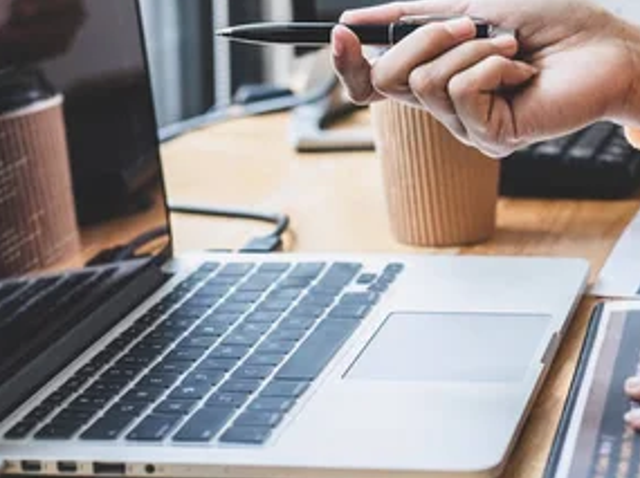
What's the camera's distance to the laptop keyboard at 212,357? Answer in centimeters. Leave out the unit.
102.6
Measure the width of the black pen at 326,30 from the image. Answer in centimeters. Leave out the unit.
0.9
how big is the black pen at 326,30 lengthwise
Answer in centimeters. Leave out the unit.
12.6
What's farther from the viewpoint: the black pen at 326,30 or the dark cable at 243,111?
dark cable
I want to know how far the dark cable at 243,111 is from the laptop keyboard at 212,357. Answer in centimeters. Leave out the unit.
51.3
